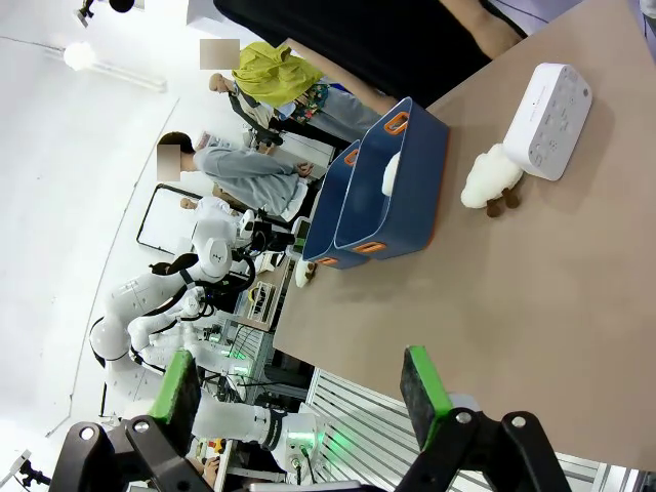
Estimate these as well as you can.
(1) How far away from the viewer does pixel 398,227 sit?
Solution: About 563 millimeters
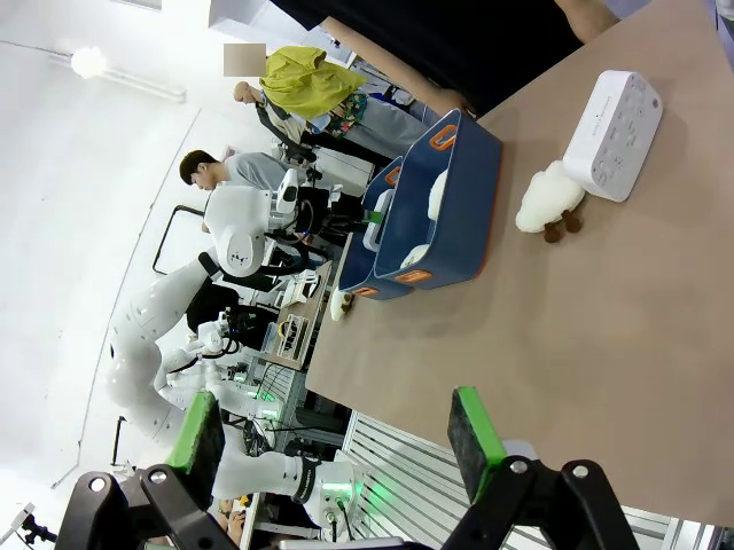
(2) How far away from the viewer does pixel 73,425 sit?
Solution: About 3739 millimeters
